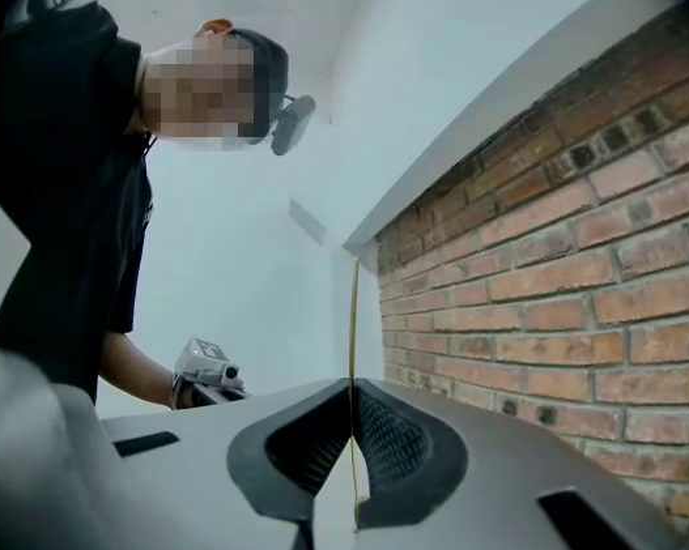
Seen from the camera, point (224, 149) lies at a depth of 91.3cm.
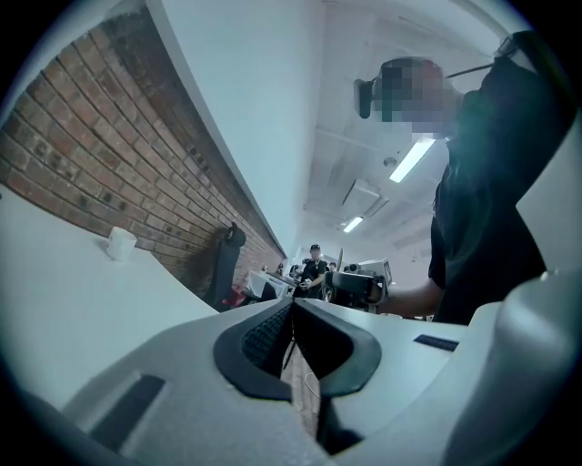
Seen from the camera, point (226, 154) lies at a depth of 68.3cm.
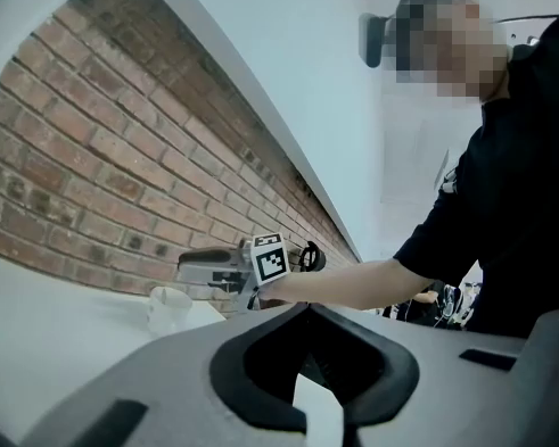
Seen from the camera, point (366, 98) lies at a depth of 108.8cm.
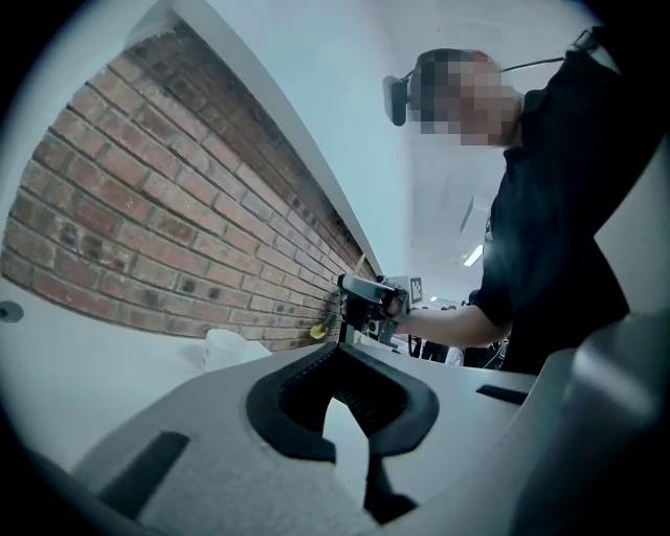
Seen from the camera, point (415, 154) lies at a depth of 172.5cm.
